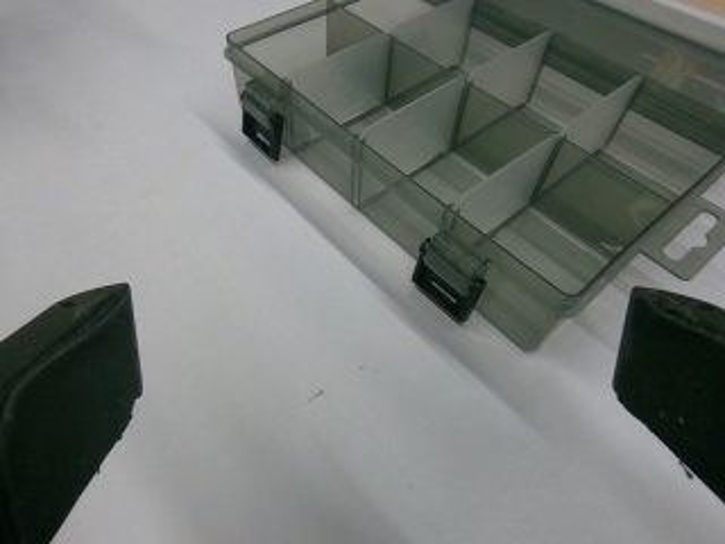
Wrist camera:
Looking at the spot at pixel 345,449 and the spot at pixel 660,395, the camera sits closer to the spot at pixel 660,395.
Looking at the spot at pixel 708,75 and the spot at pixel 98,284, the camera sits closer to the spot at pixel 98,284.
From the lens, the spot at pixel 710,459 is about 7.6 cm away.
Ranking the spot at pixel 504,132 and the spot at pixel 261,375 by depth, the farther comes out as the spot at pixel 504,132.
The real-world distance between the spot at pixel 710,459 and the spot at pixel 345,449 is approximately 10.9 cm.
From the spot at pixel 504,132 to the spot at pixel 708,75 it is 16.6 cm.
